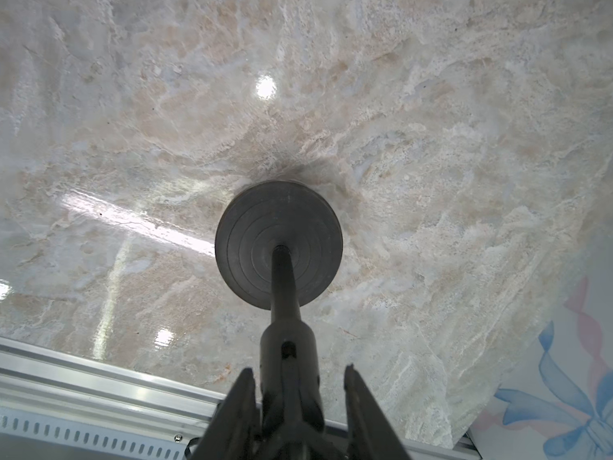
| further back: point [484, 418] or point [78, 409] | point [484, 418] |
| further back: point [450, 93] or point [228, 452] | point [450, 93] |
| further back: point [567, 138] or point [90, 82] | point [567, 138] |
| point [570, 375] z distance from camera (cm) | 34.6 |
| distance point [228, 452] to point [567, 138] (cm) | 38.5 |
| point [570, 375] to point [78, 409] straight line (cm) | 60.1 |
